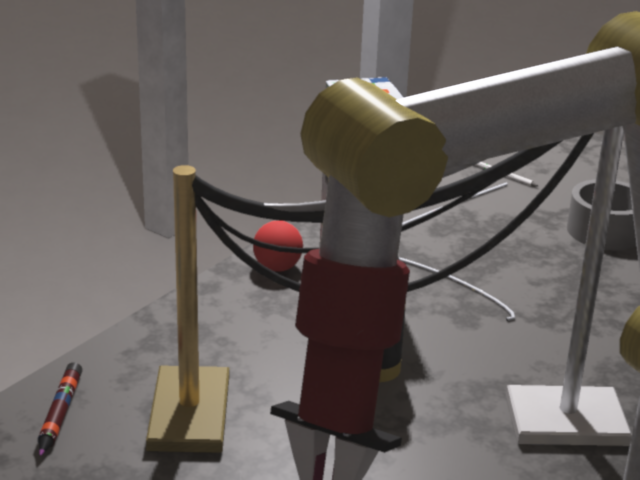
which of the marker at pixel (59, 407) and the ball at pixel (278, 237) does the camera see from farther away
The ball.
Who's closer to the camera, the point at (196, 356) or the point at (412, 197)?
The point at (412, 197).
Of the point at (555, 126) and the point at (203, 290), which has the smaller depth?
The point at (555, 126).
